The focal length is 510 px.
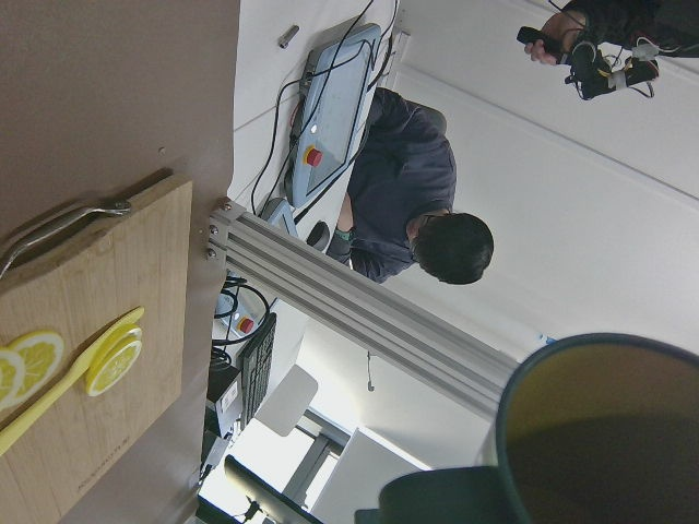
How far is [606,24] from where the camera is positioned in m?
1.079

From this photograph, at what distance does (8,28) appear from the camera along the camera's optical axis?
0.238 m

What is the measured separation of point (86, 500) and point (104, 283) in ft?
1.133

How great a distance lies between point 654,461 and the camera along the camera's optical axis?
0.504 ft

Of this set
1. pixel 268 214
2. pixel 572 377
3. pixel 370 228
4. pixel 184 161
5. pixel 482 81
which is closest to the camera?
pixel 572 377

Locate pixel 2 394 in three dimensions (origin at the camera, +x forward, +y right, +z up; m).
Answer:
(0.320, -0.220, -0.082)

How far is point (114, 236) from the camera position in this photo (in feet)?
1.173

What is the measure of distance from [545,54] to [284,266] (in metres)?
0.834

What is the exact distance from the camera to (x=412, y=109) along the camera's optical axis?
58.15 inches

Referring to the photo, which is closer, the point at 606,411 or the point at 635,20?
the point at 606,411

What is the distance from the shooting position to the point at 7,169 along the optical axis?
274 millimetres

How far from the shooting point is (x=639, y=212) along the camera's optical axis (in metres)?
2.170

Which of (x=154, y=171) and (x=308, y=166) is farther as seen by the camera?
(x=308, y=166)

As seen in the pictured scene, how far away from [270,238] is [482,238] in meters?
0.983

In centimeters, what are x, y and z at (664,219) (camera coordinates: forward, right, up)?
(214.7, 133.2, 19.1)

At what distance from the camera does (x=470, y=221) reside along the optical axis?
54.83 inches

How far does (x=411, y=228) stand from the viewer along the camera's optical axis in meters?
1.510

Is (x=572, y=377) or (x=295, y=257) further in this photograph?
(x=295, y=257)

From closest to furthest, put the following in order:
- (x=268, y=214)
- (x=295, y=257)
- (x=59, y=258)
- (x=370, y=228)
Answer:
1. (x=59, y=258)
2. (x=295, y=257)
3. (x=268, y=214)
4. (x=370, y=228)

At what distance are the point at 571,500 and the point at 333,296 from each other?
32.6 cm

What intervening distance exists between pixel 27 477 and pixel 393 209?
1224mm

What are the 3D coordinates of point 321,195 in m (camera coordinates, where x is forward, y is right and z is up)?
(1.069, -0.060, 0.145)

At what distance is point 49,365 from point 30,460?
10.4 cm
